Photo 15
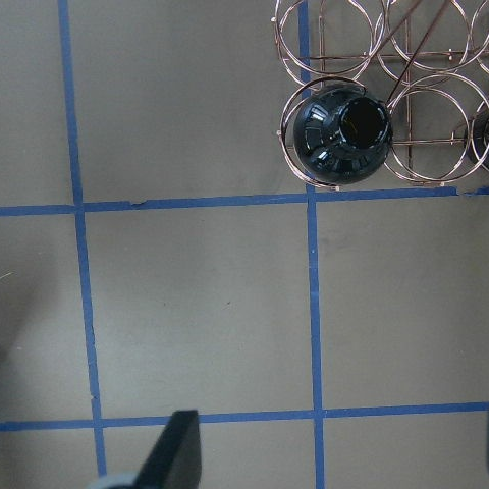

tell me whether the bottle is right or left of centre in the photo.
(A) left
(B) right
B

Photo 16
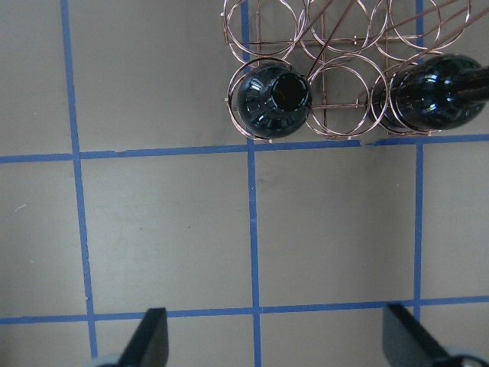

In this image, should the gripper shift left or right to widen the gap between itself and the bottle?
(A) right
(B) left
B

